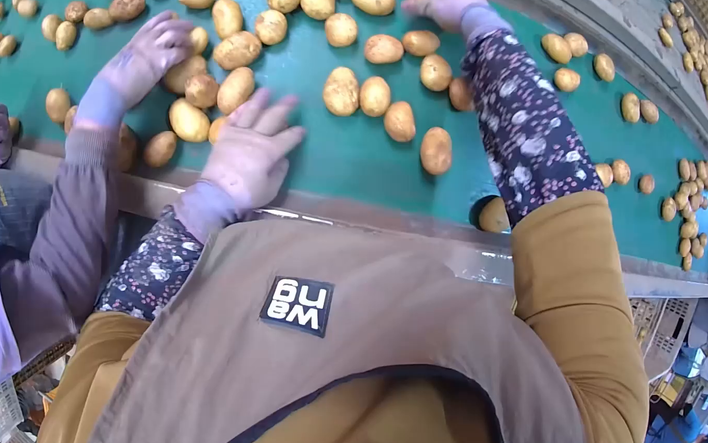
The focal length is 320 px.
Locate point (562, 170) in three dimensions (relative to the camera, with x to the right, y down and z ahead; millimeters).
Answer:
(173, -37, 222)

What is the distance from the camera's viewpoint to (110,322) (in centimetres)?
23.4

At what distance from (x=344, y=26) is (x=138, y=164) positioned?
335 millimetres

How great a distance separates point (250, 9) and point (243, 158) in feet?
0.783

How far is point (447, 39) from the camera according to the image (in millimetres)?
400

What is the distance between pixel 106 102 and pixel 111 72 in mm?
41

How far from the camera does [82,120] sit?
233 millimetres

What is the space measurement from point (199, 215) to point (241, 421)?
21.1 cm

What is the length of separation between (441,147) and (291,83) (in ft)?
0.683

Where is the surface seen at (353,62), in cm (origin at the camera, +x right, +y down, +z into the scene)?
(0.4, -21.0, 38.9)

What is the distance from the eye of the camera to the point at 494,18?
0.271 meters

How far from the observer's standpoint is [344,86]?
360 mm

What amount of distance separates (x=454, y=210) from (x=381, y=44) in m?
0.237

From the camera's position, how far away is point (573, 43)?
39.1 cm

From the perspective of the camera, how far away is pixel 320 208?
40.7 centimetres

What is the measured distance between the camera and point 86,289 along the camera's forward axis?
23.2cm

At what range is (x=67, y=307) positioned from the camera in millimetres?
204

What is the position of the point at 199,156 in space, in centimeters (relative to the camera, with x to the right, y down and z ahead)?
(-20.2, -8.5, 38.1)
